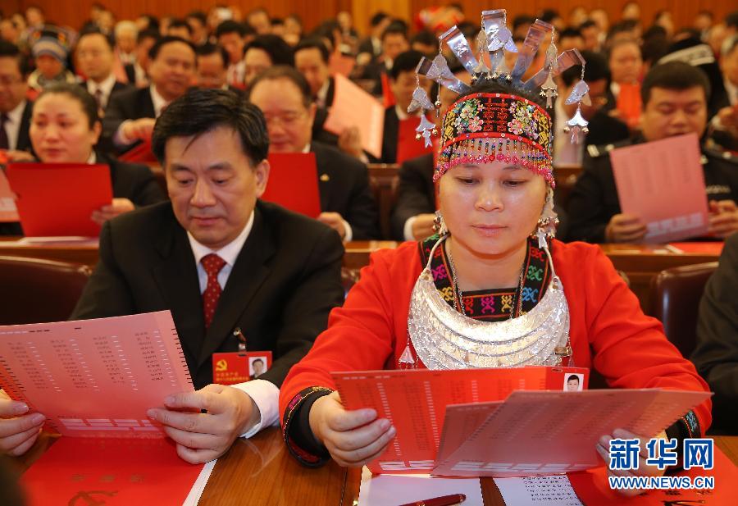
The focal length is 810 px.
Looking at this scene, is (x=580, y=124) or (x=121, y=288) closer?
(x=580, y=124)

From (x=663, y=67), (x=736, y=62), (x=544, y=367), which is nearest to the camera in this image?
(x=544, y=367)

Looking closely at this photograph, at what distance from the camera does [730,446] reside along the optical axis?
136 cm

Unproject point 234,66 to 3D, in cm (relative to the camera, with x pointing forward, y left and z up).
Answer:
(883, 146, 203)

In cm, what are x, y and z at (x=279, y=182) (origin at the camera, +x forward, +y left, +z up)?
(285, 32, 25)

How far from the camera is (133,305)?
6.33 ft

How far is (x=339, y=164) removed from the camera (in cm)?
366

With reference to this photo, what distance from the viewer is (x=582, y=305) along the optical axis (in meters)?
1.57

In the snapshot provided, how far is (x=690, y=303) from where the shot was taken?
199 cm

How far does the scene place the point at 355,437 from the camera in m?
1.18

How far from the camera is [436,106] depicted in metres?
1.60

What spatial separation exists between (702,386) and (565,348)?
0.25 meters

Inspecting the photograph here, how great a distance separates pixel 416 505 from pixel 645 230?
2.08 meters

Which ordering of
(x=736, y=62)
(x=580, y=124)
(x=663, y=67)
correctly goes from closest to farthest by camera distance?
(x=580, y=124) → (x=663, y=67) → (x=736, y=62)

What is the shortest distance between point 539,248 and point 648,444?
520 mm

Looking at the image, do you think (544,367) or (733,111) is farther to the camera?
(733,111)

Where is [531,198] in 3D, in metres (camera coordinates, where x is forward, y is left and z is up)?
(1.48, -0.30, 0.10)

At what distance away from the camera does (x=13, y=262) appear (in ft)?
6.77

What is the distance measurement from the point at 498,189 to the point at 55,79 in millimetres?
6667

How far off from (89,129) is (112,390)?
2.46 meters

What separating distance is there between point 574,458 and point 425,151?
3018mm

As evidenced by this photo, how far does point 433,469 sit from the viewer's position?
4.11 feet

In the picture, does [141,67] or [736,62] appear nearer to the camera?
[736,62]
